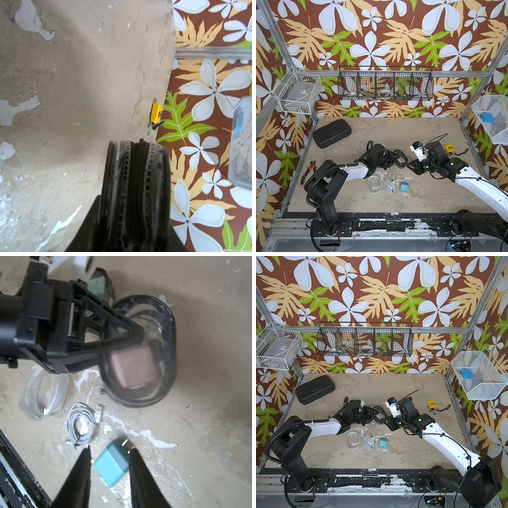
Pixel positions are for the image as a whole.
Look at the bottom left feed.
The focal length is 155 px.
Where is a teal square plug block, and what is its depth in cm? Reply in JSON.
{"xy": [112, 467], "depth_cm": 21.8}
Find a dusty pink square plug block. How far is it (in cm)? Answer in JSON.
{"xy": [132, 368], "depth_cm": 15.2}
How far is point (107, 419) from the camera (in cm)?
26.3
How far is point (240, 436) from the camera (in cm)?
19.6
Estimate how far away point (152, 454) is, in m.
0.23
